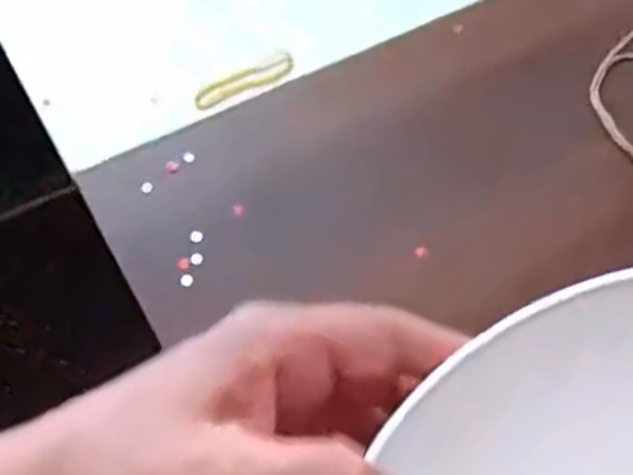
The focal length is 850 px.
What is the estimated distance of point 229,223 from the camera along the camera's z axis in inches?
15.17

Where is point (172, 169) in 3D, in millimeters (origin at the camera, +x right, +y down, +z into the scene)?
(-67, -32, 398)

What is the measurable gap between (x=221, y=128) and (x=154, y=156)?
35mm

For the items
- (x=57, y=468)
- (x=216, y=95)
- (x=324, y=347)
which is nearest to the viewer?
(x=57, y=468)

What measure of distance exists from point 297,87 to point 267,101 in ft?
0.06

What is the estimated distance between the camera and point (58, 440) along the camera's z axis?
0.21 m

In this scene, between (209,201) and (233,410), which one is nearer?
(233,410)

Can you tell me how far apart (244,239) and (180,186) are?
0.04 meters

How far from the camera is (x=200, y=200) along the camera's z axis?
1.283ft

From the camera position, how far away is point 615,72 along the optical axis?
438 mm

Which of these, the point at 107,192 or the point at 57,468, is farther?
the point at 107,192

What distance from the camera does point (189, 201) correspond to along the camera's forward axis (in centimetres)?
39.0

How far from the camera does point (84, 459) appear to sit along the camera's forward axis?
0.21 metres

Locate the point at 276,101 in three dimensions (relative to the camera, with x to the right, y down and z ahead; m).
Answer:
(-0.020, -0.067, 0.417)

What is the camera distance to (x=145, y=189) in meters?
0.39

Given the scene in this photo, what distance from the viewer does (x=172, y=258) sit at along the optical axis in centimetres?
37.4

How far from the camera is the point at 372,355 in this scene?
0.24m

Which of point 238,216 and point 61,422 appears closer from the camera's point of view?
point 61,422

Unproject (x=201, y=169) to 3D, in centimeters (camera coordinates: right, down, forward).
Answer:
(-5.4, -3.2, 40.0)

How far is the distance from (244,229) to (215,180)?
1.16 inches

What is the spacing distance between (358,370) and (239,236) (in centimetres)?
15.8

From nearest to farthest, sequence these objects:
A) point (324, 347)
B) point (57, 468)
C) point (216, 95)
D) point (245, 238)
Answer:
1. point (57, 468)
2. point (324, 347)
3. point (245, 238)
4. point (216, 95)
